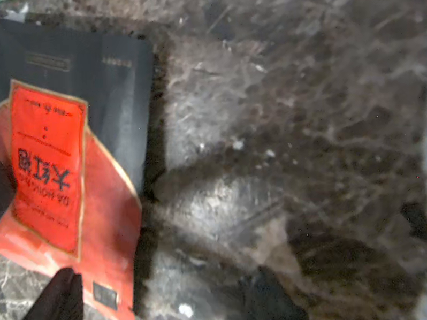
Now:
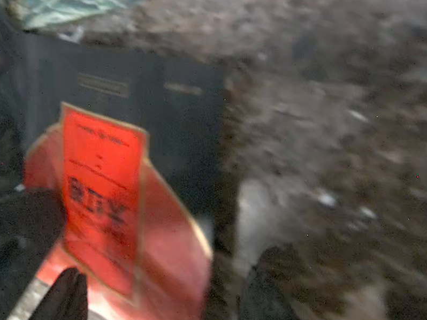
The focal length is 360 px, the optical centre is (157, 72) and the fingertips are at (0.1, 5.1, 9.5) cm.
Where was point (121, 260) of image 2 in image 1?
[66, 221]
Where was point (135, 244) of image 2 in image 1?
[78, 204]
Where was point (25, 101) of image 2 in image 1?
out of view
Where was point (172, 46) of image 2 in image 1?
[106, 16]
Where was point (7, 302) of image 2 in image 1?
out of view
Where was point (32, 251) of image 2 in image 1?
out of view
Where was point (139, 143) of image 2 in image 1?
[81, 113]
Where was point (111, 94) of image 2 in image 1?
[55, 69]
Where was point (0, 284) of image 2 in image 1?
out of view
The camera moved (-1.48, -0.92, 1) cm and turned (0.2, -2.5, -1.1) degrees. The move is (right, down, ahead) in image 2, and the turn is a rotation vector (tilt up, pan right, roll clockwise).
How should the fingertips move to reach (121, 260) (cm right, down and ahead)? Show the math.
Match in image 1: (66, 221)
Lens distortion: small
Corrected for the turn = (66, 221) rotated by (-0.2, 2.5, 1.1) degrees = (80, 219)
Disparity in x = 80 − 121 = -41 px
Pixels from centre = 80 − 157 = -77 px
Depth = (focal length × move right − pixels from centre × move ahead) ÷ disparity = (360 × (-1.48) − (-77) × 1) ÷ (-41) = (-532.8 − (-77)) ÷ (-41) = -455.8 ÷ (-41) = 11.1 cm
Right of the camera ≈ -1.1 cm
Down from the camera ≈ 5.4 cm
Offset = (right, down, depth) − fingertips = (-1.1, 5.4, 11.1) − (0.1, 5.1, 9.5) = (-1.2, 0.3, 1.6) cm
If I closed now, would that point be between the fingertips? maybe
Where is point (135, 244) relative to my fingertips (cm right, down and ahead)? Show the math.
Match in image 1: (78, 204)
Lens distortion: small
Corrected for the turn = (78, 204) rotated by (-0.2, 2.5, 1.1) degrees = (92, 203)
Disparity in x = 92 − 135 = -43 px
Pixels from centre = 92 − 157 = -65 px
Depth = (focal length × move right − pixels from centre × move ahead) ÷ disparity = (360 × (-1.48) − (-65) × 1) ÷ (-43) = (-532.8 − (-65)) ÷ (-43) = -467.8 ÷ (-43) = 10.9 cm
Right of the camera ≈ -0.7 cm
Down from the camera ≈ 4.8 cm
Offset = (right, down, depth) − fingertips = (-0.7, 4.8, 10.9) − (0.1, 5.1, 9.5) = (-0.8, -0.3, 1.4) cm
If I closed now, would that point be between the fingertips? maybe
